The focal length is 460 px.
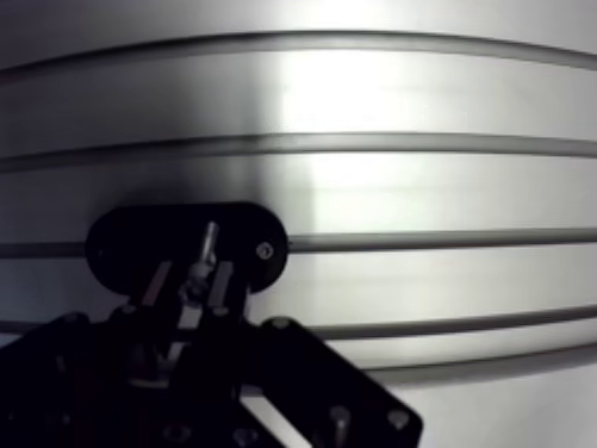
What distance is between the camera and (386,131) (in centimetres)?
21.5

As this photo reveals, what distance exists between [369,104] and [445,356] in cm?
14.5

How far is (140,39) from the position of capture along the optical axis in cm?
20.1

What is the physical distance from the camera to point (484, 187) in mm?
222

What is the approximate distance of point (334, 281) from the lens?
23.2 cm

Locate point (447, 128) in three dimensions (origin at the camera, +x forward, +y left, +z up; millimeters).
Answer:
(214, -74, 47)

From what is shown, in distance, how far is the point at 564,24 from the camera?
20.0 cm

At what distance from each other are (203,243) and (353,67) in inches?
4.24

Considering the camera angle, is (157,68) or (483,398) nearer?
(157,68)

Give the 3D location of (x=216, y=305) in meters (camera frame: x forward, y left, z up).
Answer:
(0.141, 0.026, -0.026)

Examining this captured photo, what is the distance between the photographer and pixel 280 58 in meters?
0.206

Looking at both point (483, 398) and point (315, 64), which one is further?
point (483, 398)

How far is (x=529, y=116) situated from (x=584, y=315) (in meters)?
0.131

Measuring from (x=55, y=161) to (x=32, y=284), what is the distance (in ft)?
0.241

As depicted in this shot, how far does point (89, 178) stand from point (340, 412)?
0.593 feet

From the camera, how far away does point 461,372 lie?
0.242 m

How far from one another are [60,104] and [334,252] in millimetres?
162

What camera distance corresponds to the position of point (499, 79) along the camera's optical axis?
20.8 cm

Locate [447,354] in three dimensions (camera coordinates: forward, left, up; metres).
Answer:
(0.244, -0.086, -0.074)

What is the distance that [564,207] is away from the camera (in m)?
0.225

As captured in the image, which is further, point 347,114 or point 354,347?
point 354,347
